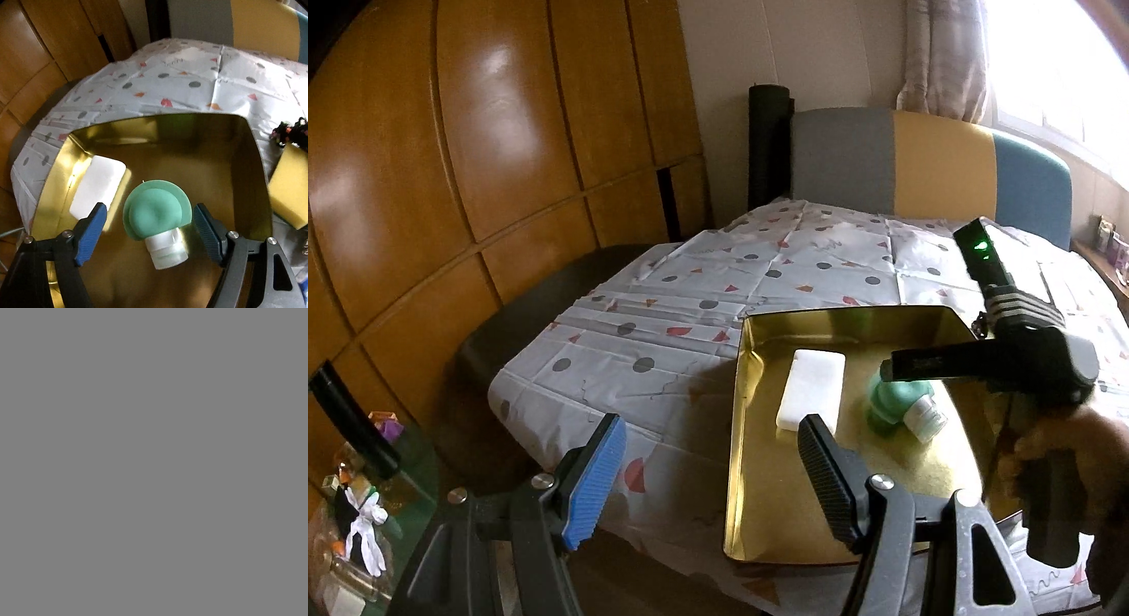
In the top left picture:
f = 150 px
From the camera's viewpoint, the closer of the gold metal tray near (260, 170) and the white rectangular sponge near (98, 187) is the gold metal tray.
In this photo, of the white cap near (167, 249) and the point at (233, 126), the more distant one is the point at (233, 126).
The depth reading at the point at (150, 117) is 189 mm.
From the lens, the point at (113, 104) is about 319 mm away.
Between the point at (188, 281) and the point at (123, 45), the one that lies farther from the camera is the point at (123, 45).
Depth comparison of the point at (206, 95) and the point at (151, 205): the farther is the point at (206, 95).
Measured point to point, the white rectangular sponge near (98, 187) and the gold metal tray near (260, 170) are 189 mm apart.
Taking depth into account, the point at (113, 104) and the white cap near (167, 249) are 309 mm apart.
